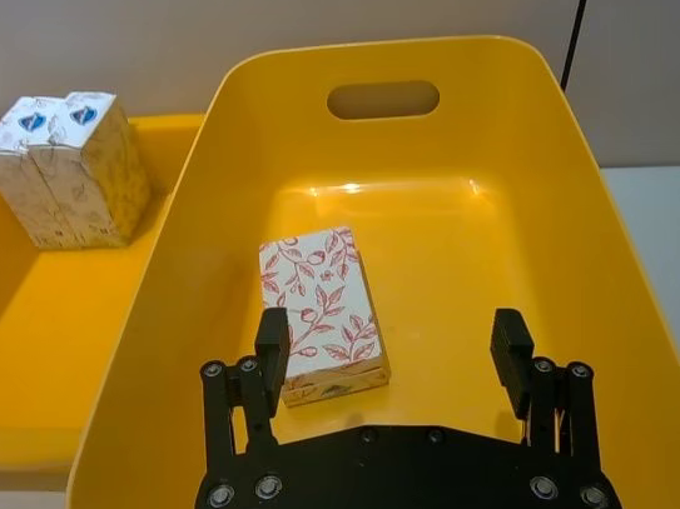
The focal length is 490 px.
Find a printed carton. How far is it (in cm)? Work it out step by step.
Location: (322, 312)
Edge pixels: (301, 236), (339, 395)
Size in the image = √((339 − 301)² + (395 − 236)²) = 163 px
True size ≈ 10.2 cm
Distance = focal length × true size ÷ size in the image = 490 × 10.2 ÷ 163 = 30.7 cm
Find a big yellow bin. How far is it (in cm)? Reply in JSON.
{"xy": [660, 339], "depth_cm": 17.7}
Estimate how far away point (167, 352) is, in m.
0.221
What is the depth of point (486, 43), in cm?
32.1
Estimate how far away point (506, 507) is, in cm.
10.2
